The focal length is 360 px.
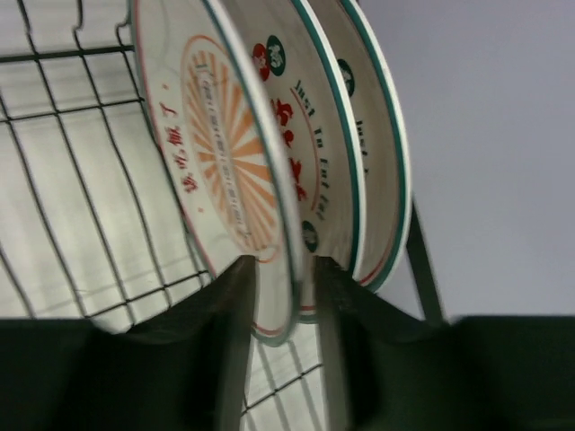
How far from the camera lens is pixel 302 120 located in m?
0.136

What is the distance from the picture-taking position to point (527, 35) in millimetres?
183

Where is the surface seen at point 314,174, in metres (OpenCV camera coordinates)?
(0.012, -0.016, 0.140)

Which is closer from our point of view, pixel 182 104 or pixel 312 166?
pixel 312 166

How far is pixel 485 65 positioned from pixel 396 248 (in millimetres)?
136

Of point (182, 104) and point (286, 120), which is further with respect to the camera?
point (182, 104)

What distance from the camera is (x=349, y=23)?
0.126m

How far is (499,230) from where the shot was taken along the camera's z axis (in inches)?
9.12

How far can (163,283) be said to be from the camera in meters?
0.264

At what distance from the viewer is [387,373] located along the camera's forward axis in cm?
6.2

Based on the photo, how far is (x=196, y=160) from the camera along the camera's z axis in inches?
7.84

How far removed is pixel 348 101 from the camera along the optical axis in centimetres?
11.3

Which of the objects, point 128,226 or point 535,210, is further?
point 128,226

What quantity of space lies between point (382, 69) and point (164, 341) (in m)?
0.110

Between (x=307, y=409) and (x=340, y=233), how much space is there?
245mm

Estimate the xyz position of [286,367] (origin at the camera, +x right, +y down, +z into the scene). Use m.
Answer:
(0.001, 0.135, 0.310)

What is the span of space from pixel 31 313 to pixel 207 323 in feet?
0.666
